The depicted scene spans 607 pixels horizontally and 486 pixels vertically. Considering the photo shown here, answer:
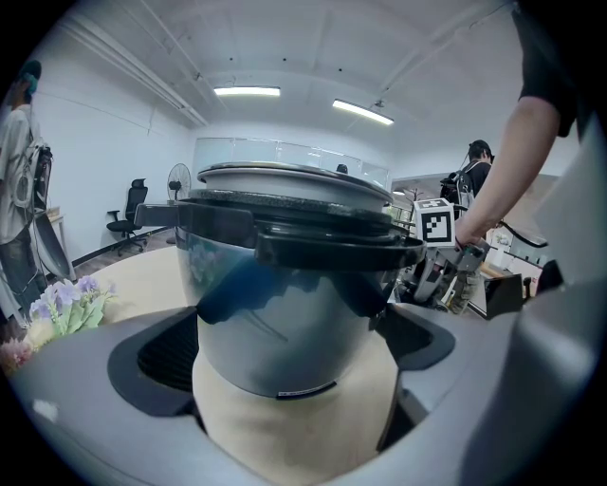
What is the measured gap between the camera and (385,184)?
4.055 metres

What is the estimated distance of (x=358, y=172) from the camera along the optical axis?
3.780m

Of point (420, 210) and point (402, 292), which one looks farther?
point (402, 292)

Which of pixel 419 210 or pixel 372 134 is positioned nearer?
pixel 419 210

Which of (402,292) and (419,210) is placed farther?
(402,292)

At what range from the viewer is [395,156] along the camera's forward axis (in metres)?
3.686

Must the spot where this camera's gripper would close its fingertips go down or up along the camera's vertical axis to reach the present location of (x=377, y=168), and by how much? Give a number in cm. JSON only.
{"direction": "up", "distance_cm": 232.5}

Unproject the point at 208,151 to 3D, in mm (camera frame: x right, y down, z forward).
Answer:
(-2511, -2433, 3087)

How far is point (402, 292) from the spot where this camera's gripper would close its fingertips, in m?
0.251

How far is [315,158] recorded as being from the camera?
354.3 centimetres

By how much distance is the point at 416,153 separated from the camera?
2.909 m

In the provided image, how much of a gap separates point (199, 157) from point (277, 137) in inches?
86.88

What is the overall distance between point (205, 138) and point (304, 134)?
2753 mm

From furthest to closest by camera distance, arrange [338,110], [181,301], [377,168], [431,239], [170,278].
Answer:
[377,168] → [338,110] → [170,278] → [181,301] → [431,239]

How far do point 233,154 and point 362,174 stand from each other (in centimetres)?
371.0

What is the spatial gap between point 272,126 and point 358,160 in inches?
101.20

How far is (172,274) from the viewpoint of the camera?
1.002 ft

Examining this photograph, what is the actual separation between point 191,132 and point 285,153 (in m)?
2.781

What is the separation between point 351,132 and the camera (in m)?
3.385

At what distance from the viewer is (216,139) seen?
303.4 cm

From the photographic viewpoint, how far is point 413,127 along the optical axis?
2.731m

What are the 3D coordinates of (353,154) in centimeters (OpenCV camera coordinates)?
(150.9, -250.9, 361.2)

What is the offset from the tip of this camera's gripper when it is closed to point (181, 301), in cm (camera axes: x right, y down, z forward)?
(-25.8, 7.3, 12.4)

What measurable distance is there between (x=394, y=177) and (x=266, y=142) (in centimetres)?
394.2

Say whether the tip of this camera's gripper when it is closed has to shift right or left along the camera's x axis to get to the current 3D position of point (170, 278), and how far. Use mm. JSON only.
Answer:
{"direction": "left", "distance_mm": 349}

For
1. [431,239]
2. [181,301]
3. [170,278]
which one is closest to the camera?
[431,239]

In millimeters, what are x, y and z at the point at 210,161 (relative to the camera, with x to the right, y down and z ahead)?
(-2446, -2137, 3173)
